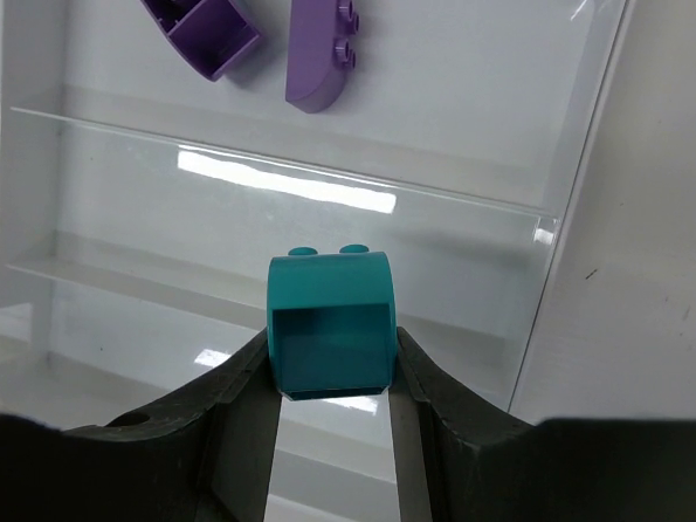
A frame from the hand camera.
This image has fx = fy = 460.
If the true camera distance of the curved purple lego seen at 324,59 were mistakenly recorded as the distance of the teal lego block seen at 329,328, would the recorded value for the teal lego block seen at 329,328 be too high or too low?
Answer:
too high
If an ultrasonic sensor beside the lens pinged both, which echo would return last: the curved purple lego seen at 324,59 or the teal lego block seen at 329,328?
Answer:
the curved purple lego
